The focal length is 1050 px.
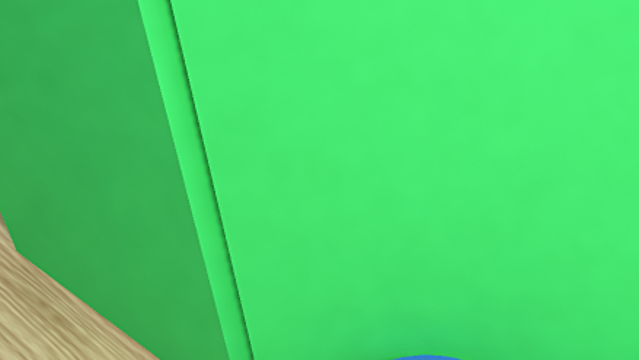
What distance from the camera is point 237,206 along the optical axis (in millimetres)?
424

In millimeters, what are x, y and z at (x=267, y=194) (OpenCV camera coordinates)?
(-20, 6, 419)

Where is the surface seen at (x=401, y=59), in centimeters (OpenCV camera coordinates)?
(2.9, -4.3, 37.6)

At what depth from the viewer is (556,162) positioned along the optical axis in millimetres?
401

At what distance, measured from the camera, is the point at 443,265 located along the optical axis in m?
0.439

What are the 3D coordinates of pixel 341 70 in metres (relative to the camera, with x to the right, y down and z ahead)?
(0.008, -0.039, 0.380)

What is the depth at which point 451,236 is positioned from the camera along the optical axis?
0.428 meters

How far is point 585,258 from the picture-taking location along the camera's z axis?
432mm

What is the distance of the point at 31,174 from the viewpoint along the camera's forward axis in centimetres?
53.9

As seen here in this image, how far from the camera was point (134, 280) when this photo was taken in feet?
1.687

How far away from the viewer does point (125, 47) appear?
39.1 centimetres

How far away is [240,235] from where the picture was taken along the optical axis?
43.4cm
